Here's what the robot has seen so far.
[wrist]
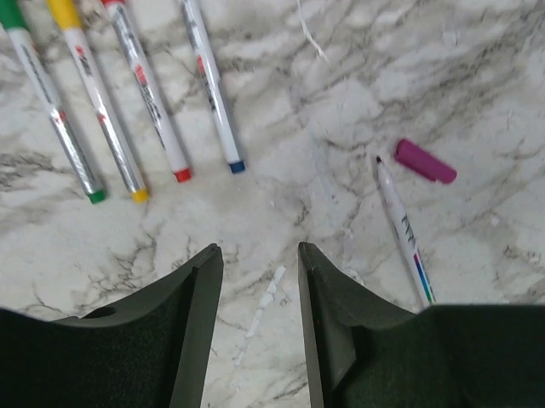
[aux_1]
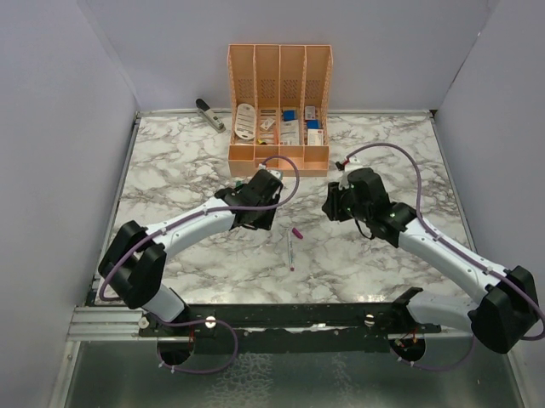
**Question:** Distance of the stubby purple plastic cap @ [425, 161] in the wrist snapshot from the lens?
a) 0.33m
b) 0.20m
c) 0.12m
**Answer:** b

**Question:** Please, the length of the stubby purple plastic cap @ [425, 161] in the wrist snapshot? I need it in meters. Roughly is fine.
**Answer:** 0.04m

